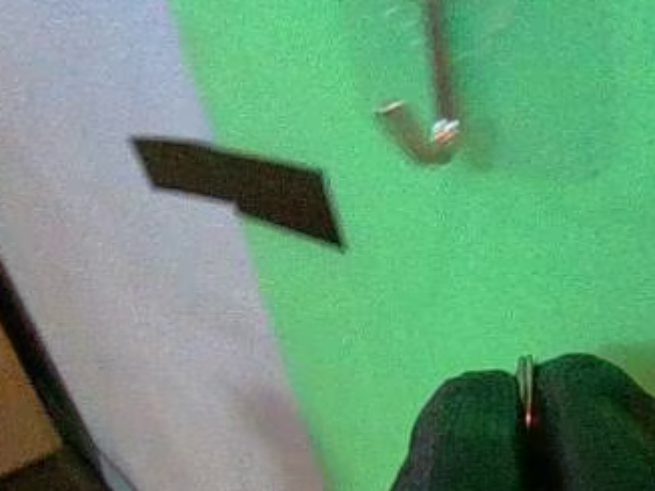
How far off is the spot at pixel (417, 199) from whoever took this picture?
Answer:
14.0 cm
The metal hook near (439, 81) nearer to the lens than the spot near (527, 387)? Return a boolean.
Answer:
false
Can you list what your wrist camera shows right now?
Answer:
I can see a shiny hook, a flat dark piece, a green surface, a pale surface beside it and dark gripper fingers.
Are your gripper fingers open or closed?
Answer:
Closed, or nearly so
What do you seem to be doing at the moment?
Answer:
I seem to be working near a hook, perhaps to hang something on it or take something off it.
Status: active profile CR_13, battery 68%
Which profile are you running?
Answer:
CR_13
